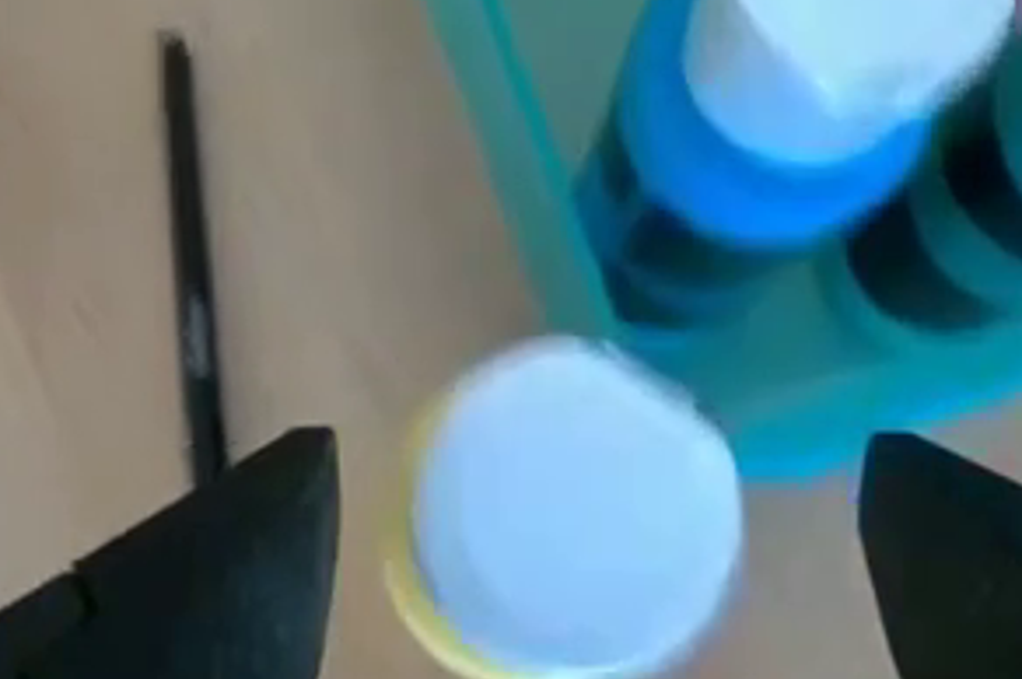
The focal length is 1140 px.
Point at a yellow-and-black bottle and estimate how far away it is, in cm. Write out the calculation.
Position in the image: (565, 523)
Edge pixels: (404, 471), (732, 581)
Size in the image = √((732 − 404)² + (581 − 471)²) = 346 px
Physical size ≈ 2.7 cm
Depth = focal length × physical size ÷ size in the image = 1140 × 2.7 ÷ 346 = 8.9 cm
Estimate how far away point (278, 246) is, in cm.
19.5
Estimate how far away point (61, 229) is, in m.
0.19
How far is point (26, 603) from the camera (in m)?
0.07
